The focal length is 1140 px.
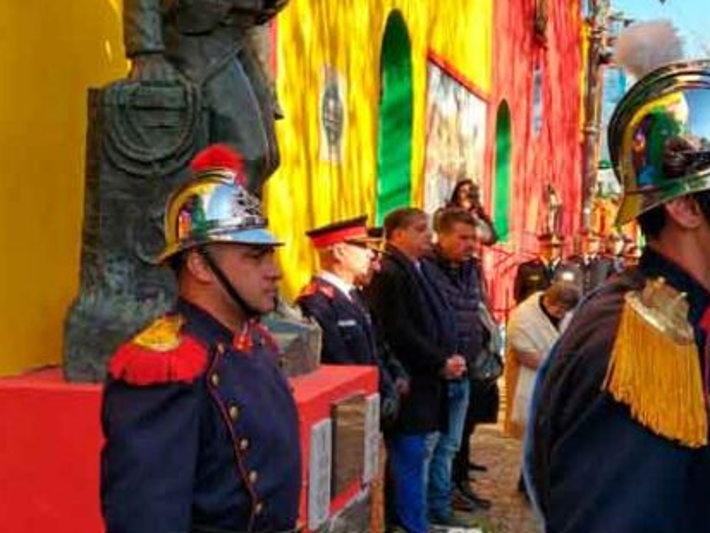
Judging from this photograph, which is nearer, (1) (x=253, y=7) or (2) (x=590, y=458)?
(2) (x=590, y=458)

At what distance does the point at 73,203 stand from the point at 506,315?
37.8 ft

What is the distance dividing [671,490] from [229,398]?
127cm

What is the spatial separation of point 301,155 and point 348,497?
12.9 feet

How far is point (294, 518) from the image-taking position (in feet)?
9.97

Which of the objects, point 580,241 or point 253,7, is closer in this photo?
point 253,7

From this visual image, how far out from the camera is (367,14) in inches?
391

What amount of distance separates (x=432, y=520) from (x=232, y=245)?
4257 mm

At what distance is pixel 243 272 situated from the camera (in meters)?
3.04

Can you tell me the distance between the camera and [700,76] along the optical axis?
2175 mm

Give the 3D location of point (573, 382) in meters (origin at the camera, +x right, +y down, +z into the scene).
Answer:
(0.38, 0.20, 2.00)

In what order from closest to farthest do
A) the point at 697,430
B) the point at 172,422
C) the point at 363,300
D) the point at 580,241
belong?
the point at 697,430 < the point at 172,422 < the point at 363,300 < the point at 580,241

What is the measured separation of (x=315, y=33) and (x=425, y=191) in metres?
4.01

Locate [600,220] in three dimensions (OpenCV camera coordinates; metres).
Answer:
(6.36, -1.19, 30.09)

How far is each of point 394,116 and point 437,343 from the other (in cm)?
569

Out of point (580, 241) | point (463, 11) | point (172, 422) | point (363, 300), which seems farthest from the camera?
point (580, 241)

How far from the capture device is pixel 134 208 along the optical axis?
4.03 m

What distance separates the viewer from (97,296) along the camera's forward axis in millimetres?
4059

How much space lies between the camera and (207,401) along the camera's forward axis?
282 centimetres

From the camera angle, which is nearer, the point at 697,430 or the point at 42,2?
the point at 697,430

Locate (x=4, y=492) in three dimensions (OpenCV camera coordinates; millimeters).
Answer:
(-1151, 743, 3674)

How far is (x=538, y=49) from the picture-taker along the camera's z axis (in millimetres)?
21119

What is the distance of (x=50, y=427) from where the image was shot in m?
3.65
